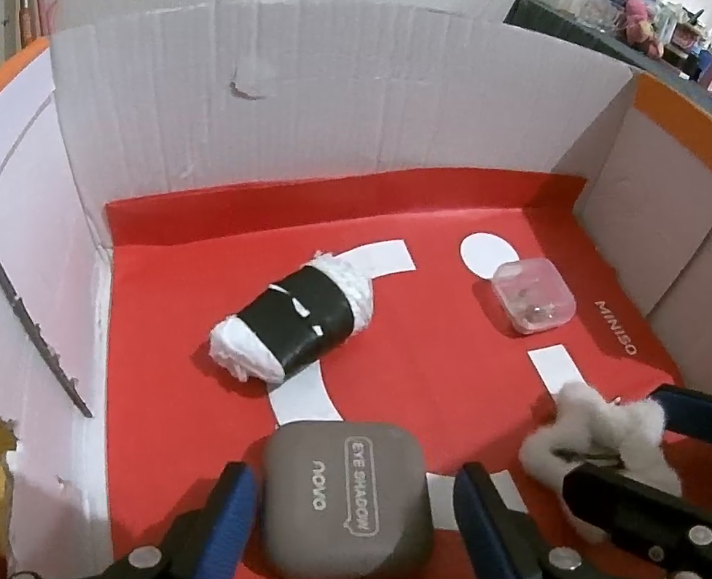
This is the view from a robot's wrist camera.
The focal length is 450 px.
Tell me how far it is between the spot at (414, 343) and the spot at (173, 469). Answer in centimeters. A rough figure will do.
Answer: 10 centimeters
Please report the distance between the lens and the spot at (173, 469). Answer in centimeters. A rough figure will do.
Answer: 13 centimeters
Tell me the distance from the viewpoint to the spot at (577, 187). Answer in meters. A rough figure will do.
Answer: 0.24 meters
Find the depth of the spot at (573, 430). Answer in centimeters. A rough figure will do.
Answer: 14 centimeters
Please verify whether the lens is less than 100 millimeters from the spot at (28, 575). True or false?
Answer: true
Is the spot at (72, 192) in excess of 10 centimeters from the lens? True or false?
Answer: true
